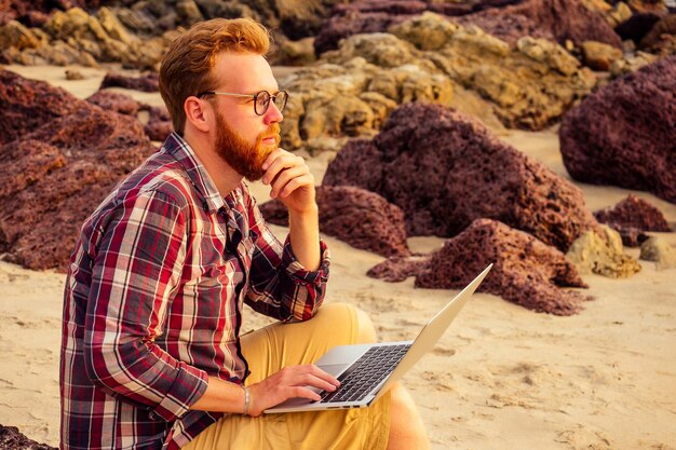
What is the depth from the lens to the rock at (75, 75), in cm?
1618.8
